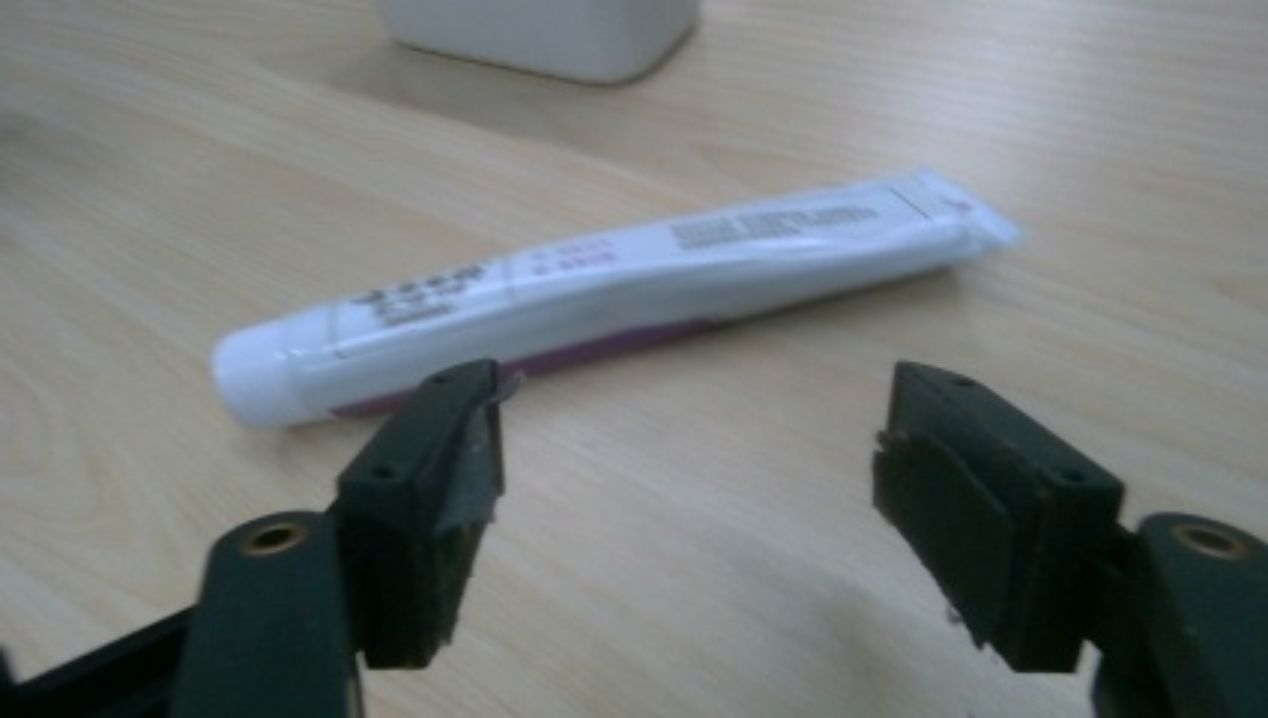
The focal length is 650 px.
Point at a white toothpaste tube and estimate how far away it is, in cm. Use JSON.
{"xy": [599, 294], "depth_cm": 15.7}
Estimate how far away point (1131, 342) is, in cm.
15.6
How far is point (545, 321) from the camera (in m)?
0.158
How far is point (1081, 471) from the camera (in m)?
0.068
